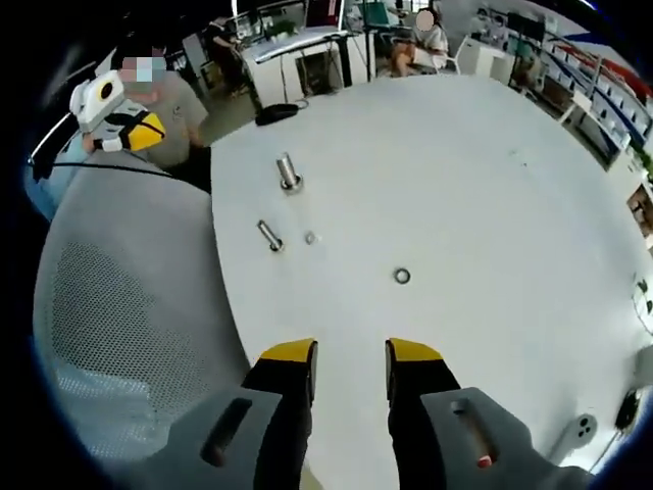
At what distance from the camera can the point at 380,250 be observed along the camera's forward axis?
0.853 ft

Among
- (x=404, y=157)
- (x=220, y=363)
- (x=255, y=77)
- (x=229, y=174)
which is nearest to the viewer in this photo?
(x=220, y=363)

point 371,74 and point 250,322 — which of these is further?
point 371,74

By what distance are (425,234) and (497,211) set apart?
135 mm

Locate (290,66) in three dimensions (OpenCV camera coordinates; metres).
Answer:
(-0.464, -1.627, 1.431)

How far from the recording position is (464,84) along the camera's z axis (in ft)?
1.701

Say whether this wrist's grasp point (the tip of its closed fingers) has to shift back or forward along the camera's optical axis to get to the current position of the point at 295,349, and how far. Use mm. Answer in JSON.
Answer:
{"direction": "back", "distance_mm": 36}

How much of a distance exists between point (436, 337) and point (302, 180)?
0.280m

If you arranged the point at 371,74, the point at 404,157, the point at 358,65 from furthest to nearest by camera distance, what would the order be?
the point at 371,74, the point at 358,65, the point at 404,157

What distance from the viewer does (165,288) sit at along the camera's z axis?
0.638ft

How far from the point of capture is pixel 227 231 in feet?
1.006

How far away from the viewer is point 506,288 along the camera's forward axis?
0.696 ft

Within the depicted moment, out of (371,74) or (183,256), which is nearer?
(183,256)

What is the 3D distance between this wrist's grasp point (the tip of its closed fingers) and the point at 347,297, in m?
0.110

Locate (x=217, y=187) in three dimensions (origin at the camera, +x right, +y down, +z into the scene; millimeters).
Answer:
(-242, -113, 364)

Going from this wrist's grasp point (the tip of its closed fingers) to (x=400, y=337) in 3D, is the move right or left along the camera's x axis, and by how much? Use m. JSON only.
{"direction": "right", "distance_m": 0.052}

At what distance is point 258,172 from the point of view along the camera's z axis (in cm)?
36.4

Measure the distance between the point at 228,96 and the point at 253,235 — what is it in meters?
4.070

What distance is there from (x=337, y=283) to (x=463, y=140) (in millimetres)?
374

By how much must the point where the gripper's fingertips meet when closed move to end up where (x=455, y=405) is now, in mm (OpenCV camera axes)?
(26, -3, -80)

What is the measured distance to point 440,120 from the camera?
38.6 cm

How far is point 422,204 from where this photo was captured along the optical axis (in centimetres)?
28.5

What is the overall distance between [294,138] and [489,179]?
1.256ft

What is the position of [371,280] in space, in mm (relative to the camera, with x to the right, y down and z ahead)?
(35, 41, 244)

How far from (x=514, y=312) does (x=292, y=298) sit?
28.1 cm

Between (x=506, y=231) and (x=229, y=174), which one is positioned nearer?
(x=506, y=231)

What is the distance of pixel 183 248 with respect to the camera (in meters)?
0.256
